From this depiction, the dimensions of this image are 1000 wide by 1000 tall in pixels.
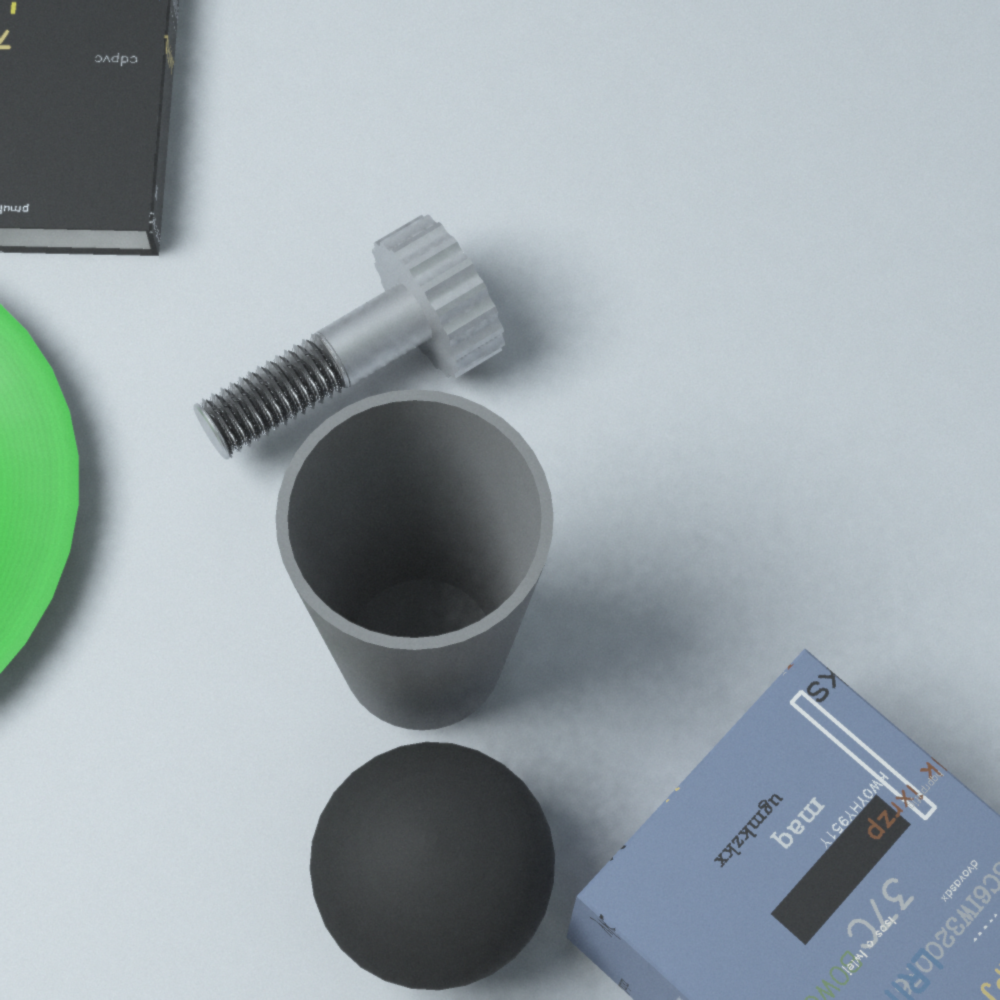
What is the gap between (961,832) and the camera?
0.576 m

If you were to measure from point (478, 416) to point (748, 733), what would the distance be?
0.112 meters

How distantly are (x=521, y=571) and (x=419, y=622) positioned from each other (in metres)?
0.074

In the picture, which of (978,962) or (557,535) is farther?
(557,535)

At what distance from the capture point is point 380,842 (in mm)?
572

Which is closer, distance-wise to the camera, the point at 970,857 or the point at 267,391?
the point at 970,857

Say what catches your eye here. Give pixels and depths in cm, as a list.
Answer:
- ball (432,866): 56.8 cm
- cup (416,548): 64.1 cm

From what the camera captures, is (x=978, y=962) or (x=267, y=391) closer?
(x=978, y=962)

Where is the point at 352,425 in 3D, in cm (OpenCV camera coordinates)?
(-3.8, -1.9, 56.4)

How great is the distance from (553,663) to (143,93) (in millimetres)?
226

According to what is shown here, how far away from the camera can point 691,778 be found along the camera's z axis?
58.0 cm

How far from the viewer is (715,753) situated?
0.583 m

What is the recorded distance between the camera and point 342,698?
0.651m

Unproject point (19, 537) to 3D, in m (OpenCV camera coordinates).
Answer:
(-0.143, 0.011, 0.655)

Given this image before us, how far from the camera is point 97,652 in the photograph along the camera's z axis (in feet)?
2.150

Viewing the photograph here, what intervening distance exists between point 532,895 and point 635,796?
0.070 meters

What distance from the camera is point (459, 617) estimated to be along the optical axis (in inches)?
25.86

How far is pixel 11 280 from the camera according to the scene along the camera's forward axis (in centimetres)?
69.9
